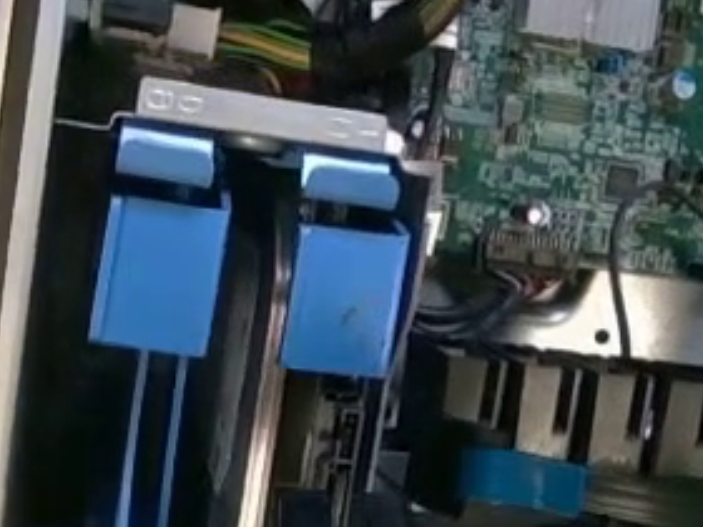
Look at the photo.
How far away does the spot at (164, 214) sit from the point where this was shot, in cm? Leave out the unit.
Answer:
17.0
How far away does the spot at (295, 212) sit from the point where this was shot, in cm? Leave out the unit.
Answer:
18.4
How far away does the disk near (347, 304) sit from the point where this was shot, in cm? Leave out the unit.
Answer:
18.0
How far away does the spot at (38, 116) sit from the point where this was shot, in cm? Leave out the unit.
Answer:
15.1
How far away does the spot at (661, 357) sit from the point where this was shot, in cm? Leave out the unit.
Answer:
36.3
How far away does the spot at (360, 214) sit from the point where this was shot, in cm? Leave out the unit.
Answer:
18.6
